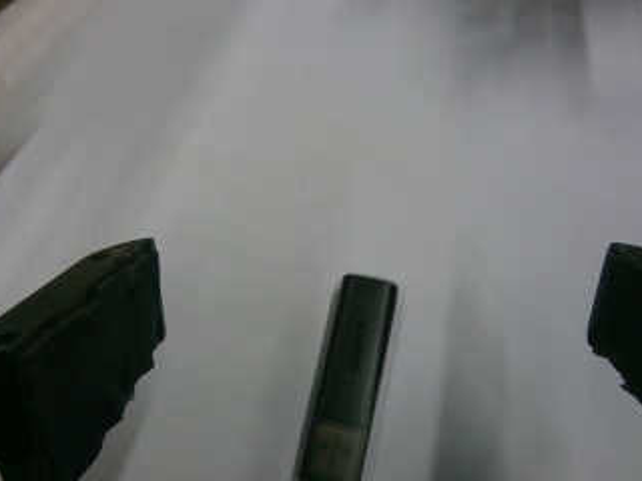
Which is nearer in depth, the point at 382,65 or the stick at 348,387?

Looks like the stick at 348,387.

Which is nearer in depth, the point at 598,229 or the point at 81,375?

Looks like the point at 81,375.

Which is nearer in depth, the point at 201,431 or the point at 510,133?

Looks like the point at 201,431.

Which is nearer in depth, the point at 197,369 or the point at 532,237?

Looks like the point at 197,369.

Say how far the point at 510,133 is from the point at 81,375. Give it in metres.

My estimate is 0.185 meters.

